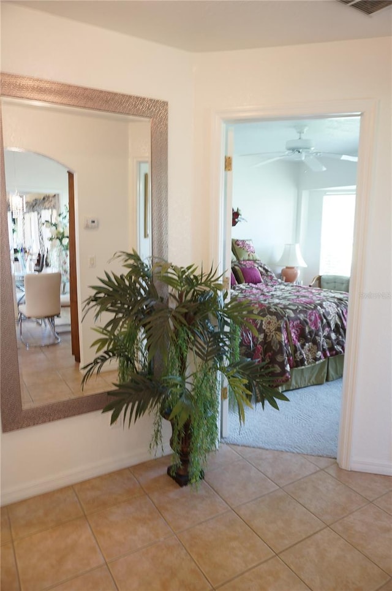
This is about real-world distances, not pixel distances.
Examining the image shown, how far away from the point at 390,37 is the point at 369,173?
0.71 meters

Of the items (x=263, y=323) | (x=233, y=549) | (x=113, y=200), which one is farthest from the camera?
(x=263, y=323)

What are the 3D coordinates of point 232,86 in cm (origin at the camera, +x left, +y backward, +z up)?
(-21, -238, 121)

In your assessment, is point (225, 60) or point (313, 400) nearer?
point (225, 60)

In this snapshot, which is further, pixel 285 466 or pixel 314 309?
pixel 314 309

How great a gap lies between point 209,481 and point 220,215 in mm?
1566

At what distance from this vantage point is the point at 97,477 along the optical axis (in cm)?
237

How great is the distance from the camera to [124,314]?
6.50 feet

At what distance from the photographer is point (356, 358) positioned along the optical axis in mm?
2416

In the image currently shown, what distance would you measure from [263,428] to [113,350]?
1.45 meters

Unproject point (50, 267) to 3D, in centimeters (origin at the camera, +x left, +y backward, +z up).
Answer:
(78, -218, 15)

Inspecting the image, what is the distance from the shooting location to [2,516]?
6.73 ft

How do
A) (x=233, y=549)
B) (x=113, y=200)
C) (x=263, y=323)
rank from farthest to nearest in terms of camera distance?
(x=263, y=323)
(x=113, y=200)
(x=233, y=549)

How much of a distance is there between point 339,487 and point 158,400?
119 centimetres

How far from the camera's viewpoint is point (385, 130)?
2.22 metres

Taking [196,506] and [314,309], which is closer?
[196,506]

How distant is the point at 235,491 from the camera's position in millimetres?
2268

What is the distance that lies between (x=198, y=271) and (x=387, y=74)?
1.49 meters

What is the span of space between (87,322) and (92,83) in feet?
4.13

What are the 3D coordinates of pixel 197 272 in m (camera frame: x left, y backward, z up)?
(-0.01, -2.57, 0.14)

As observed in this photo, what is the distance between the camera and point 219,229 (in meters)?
2.51

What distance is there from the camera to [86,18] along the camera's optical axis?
198 cm

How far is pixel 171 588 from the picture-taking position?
1.66 meters
